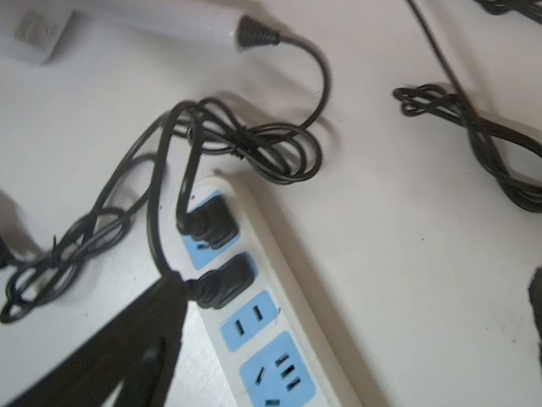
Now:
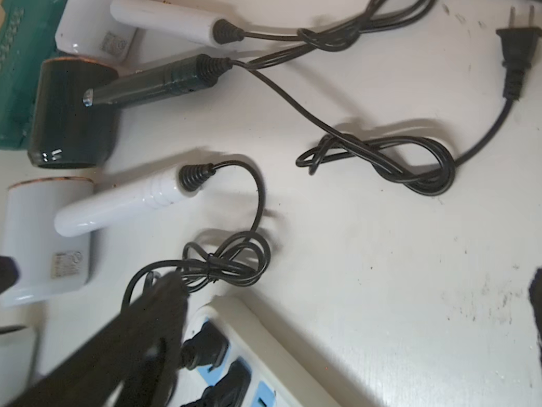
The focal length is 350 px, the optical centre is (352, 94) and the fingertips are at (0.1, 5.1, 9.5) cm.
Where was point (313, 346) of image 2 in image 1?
[321, 281]
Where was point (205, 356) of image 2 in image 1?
[214, 233]
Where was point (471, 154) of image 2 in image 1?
out of view
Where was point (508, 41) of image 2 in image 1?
out of view
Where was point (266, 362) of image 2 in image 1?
[276, 274]
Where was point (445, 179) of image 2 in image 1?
out of view
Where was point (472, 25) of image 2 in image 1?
out of view
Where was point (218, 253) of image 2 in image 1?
[254, 132]
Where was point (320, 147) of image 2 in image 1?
[434, 96]
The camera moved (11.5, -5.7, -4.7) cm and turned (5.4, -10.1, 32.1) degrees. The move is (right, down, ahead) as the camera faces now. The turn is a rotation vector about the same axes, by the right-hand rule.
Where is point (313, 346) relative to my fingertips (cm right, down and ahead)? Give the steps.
Match in image 1: (321, 281)
Lens distortion: small
Without the rotation = (321, 281) rotated by (-5.4, 10.1, -32.1) degrees = (503, 299)
Parallax in x = 503 - 313 = 190 px
Pixels from centre = 503 - 352 = 151 px
Depth = (focal length * move right - pixels from centre * move ahead) / parallax = (350 * 11.5 - 151 * (-4.7)) / 190 = (4025 - (-709.7)) / 190 = 4734.7 / 190 = 24.9 cm
Right of the camera ~ -2.8 cm
Down from the camera ~ 16.8 cm
From the fingertips = (right, down, depth) - fingertips = (-2.8, 16.8, 24.9) - (0.1, 5.1, 9.5) = (-2.9, 11.7, 15.4) cm
Would closing now pinch that exact spot? no
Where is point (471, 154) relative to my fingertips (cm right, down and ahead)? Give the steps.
Match in image 1: out of view, so can't triangulate
Depth ~ 23.8 cm
Right of the camera ~ 8.1 cm
Down from the camera ~ 3.8 cm
From the fingertips = (right, down, depth) - fingertips = (8.1, 3.8, 23.8) - (0.1, 5.1, 9.5) = (8.0, -1.3, 14.3) cm
Would closing now pinch that exact spot? no
